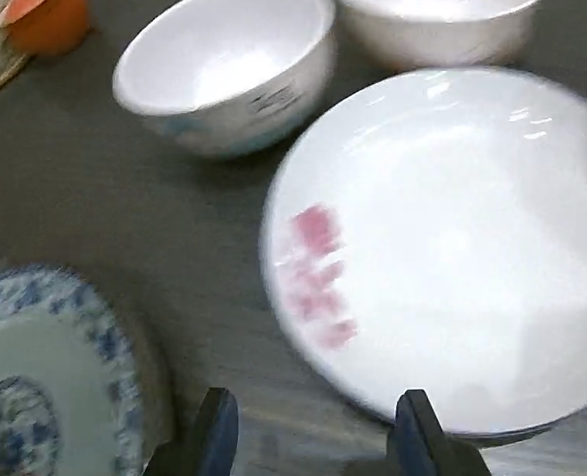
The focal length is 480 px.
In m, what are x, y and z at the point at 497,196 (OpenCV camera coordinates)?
(0.088, -0.019, 0.193)

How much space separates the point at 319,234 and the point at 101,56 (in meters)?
0.278

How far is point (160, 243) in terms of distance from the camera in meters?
0.233

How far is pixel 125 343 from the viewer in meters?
0.190

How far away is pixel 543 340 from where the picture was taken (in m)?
0.157

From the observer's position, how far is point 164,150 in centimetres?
26.9

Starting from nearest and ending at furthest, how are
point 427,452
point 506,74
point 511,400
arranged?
1. point 427,452
2. point 511,400
3. point 506,74

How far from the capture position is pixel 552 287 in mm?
166

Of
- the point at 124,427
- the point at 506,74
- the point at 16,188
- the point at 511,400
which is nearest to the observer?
the point at 511,400

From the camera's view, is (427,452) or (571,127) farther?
(571,127)

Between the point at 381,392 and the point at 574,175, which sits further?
the point at 574,175

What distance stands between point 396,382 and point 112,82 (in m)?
0.295

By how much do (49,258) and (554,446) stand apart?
26.8cm

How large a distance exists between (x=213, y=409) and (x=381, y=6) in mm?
238

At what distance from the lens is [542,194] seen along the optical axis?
187 mm

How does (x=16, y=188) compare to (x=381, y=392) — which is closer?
(x=381, y=392)

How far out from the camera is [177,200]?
245 mm

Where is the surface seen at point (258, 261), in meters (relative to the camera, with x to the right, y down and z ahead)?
(-0.016, 0.010, 0.210)

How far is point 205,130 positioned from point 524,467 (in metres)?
0.187

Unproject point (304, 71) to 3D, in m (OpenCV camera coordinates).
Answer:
(0.004, -0.073, 0.199)

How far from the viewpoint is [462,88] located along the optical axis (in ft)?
0.685

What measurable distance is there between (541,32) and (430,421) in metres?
0.253

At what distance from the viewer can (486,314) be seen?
6.65 inches
